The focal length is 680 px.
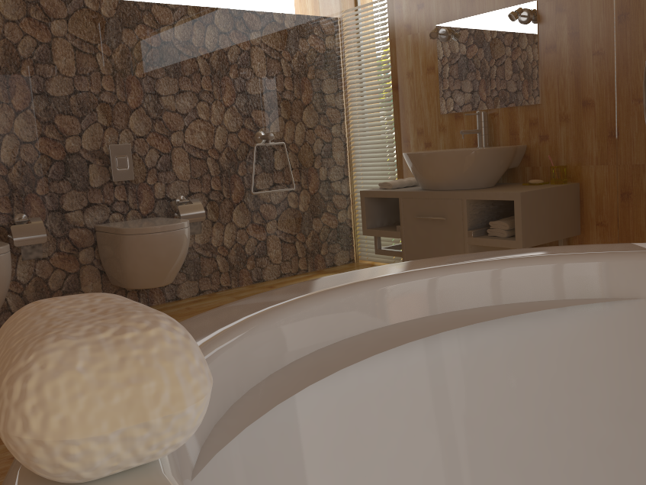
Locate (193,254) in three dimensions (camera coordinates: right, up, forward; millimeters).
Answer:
(-773, -72, 4068)

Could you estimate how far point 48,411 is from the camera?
302mm

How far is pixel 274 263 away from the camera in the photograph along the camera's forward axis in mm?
4425

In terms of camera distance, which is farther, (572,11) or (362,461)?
(572,11)

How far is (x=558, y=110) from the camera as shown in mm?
3429

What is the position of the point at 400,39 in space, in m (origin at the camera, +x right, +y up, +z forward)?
(0.49, 1.28, 4.23)

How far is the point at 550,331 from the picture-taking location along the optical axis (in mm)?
821

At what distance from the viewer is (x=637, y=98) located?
7.80ft

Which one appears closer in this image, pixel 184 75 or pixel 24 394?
pixel 24 394

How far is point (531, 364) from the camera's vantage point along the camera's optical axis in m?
0.82

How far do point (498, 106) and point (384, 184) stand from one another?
2.56 feet

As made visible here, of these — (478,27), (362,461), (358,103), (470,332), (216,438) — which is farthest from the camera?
(358,103)

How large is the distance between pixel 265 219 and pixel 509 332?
3.60 metres

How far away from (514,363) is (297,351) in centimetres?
30

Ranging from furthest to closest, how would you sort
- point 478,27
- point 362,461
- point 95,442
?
1. point 478,27
2. point 362,461
3. point 95,442

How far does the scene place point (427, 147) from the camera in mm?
4181

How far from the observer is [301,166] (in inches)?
178

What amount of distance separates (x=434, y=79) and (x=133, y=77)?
1.75m

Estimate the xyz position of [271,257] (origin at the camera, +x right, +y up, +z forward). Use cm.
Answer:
(-34, -10, 441)

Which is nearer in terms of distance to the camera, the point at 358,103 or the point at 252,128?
the point at 252,128

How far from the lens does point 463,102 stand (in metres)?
3.90

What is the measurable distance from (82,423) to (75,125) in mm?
3573

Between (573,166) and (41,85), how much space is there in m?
2.74
